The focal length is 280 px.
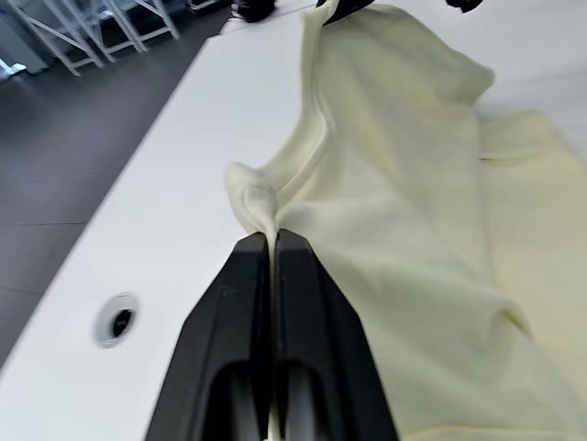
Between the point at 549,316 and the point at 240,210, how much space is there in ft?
0.684

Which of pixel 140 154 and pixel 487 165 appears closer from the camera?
pixel 487 165

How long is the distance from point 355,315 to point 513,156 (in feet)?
0.860

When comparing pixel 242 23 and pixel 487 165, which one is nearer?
pixel 487 165

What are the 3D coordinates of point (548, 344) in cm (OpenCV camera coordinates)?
(15.8, 6.9, 17.2)

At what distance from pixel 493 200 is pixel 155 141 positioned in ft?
1.684

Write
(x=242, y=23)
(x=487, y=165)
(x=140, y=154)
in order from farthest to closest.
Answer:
1. (x=242, y=23)
2. (x=140, y=154)
3. (x=487, y=165)

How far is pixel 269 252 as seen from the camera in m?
0.082

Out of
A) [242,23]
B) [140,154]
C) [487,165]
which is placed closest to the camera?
[487,165]

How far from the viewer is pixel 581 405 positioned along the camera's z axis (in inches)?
6.03

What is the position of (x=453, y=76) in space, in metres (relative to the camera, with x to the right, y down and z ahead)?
(0.138, -0.135, 0.240)

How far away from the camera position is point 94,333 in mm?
295

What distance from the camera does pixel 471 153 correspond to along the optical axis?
23.9 centimetres

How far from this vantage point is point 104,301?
317mm

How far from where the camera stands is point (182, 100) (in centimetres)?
56.2

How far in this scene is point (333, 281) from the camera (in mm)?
66

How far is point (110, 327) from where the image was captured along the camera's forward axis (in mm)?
294

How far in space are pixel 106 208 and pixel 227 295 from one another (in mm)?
451

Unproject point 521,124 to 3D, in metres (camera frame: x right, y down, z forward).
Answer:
(0.212, -0.101, 0.258)

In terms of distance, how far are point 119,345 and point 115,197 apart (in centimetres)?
24.9

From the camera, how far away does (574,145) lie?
0.777ft

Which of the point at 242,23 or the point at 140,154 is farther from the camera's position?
the point at 242,23

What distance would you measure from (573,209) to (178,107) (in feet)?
1.983
